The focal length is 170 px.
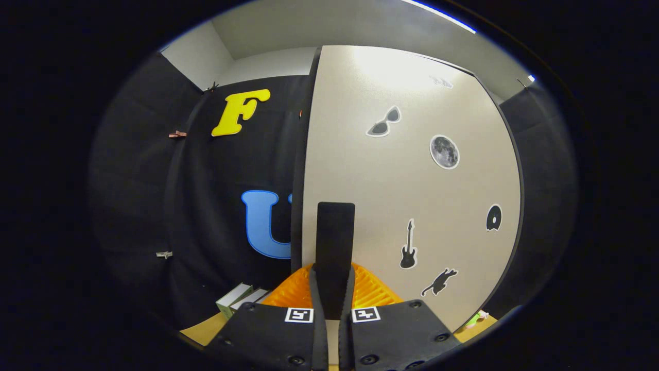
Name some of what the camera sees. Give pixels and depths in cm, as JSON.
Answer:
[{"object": "beige cabinet door", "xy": [412, 196], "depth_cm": 16.8}]

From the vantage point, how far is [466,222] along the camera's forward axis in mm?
155

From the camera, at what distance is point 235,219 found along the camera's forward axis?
0.61 meters

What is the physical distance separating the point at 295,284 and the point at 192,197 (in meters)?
0.82

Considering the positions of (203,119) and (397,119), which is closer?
(397,119)

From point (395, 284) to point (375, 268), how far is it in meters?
0.04

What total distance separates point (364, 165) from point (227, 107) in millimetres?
916

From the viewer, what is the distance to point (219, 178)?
0.63m

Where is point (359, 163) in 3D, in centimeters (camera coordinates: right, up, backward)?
(3.3, 3.3, -17.9)

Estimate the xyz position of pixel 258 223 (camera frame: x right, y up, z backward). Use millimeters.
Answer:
(-294, -159, -617)

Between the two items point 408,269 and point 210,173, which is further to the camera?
point 210,173

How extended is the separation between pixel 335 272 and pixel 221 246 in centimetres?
72.2

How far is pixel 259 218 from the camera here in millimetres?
619

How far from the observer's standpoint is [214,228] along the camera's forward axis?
603 mm

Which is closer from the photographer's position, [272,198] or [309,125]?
[309,125]

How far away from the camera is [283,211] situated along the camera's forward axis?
0.63m

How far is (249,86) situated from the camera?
698 millimetres

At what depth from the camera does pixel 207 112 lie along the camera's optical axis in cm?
66.1
